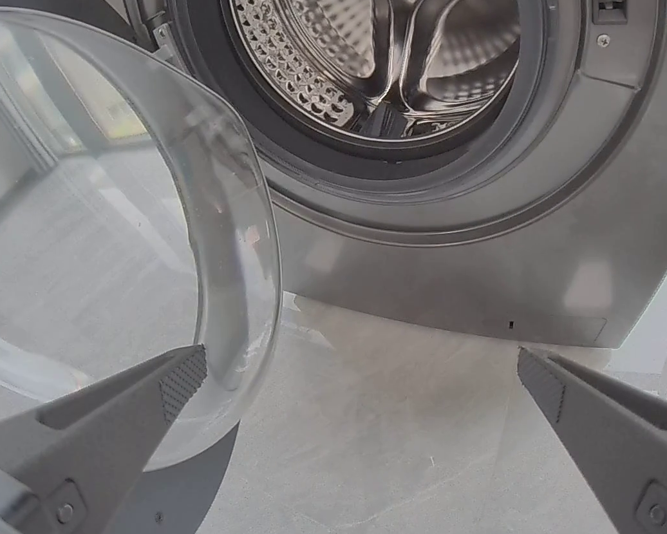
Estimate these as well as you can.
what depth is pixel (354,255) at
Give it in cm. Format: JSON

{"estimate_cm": 43.3}

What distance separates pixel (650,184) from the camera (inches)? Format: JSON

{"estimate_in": 7.2}

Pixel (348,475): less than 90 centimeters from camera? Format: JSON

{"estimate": true}

